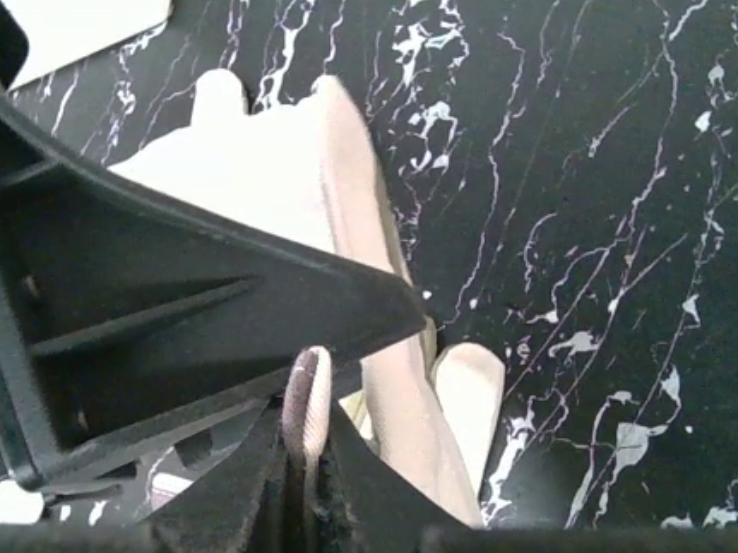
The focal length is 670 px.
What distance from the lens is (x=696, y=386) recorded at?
0.281 metres

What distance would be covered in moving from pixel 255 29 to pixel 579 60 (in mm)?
238

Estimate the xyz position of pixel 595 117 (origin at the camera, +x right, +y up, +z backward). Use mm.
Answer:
(107, 76, -335)

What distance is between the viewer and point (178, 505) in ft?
0.269

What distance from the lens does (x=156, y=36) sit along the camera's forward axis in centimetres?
54.3

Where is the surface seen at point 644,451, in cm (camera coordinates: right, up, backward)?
(11.5, -7.3, -28.4)

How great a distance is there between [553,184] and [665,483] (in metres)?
0.146

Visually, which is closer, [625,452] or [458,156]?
[625,452]

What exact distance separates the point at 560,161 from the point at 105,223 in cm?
25.0

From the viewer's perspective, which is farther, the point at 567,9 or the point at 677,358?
the point at 567,9

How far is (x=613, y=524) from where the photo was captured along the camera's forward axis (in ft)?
0.922

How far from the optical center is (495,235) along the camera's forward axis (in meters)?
0.345

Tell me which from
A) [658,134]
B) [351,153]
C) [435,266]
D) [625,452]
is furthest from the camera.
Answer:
[435,266]

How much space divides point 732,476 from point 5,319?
264 mm

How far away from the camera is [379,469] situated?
0.098m

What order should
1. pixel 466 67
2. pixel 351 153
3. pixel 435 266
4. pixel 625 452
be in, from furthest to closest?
pixel 466 67, pixel 435 266, pixel 625 452, pixel 351 153

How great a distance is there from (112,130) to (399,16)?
0.264 metres

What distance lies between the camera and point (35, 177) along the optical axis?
0.446ft

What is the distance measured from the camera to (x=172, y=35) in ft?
1.747

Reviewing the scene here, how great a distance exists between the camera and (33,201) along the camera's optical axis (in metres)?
0.140

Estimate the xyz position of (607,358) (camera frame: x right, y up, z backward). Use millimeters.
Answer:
(104, -37, -301)

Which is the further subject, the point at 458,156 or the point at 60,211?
the point at 458,156

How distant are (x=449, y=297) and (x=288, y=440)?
9.58 inches
